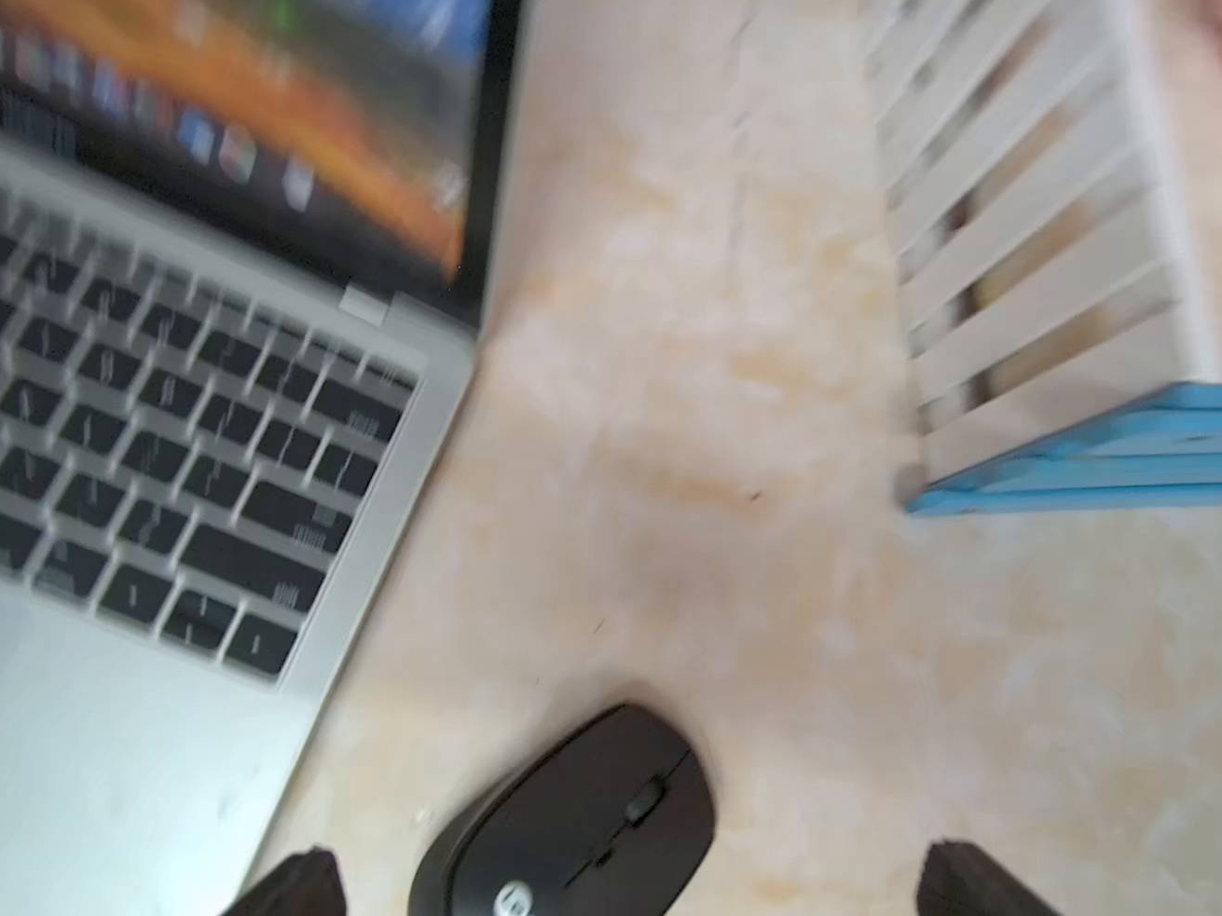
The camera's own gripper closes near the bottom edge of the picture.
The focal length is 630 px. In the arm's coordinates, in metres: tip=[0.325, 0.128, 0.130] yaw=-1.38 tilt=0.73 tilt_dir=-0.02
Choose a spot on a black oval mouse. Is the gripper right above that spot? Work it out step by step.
Black oval mouse: pixel (566, 872)
Going straight down, the gripper lands at: (571, 810)
Gap right in the image ≈ -0.001 m
Gap up in the image ≈ -0.015 m
Image right, in the arm's axes = (cos(yaw), sin(yaw)) = (cos(-1.38), sin(-1.38)) = (0.190, -0.982)
Image up, in the arm's axes = (-sin(yaw), cos(yaw)) = (0.982, 0.190)
Move = gap right × image right + gap up × image up = -0.001 × (0.190, -0.982) + (-0.015) × (0.982, 0.190) = (-0.015, -0.002) m
New position = tip + move = (0.325, 0.128) + (-0.015, -0.002) = (0.310, 0.126) m
Distance to move = √((-0.015)² + (-0.002)²) = 0.015 m
Lined up (within 0.02 m)? 0.015 < 0.02, so yes
